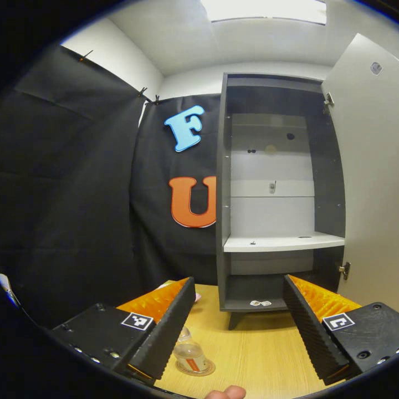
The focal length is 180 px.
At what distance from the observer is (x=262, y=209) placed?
0.655 metres

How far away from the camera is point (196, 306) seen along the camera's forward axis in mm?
563

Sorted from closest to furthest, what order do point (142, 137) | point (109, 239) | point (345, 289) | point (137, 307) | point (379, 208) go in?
1. point (137, 307)
2. point (379, 208)
3. point (345, 289)
4. point (109, 239)
5. point (142, 137)

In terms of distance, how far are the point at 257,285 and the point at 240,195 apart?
1.259 feet

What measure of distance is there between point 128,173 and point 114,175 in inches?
3.75

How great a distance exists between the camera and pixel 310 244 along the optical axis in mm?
347

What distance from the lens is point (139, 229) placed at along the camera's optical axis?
957 millimetres

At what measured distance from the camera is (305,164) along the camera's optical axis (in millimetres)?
619

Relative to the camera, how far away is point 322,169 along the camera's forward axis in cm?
50.9

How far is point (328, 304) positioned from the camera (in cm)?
6.9

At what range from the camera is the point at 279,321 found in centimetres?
39.5

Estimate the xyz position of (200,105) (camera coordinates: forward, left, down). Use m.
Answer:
(1.018, 0.029, -0.696)

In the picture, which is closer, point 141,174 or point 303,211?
point 303,211

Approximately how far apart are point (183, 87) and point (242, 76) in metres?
1.417

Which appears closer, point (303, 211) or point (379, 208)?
point (379, 208)

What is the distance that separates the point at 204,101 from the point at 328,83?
84.1cm

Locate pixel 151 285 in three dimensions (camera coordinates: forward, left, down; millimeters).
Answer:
(930, 320, 571)
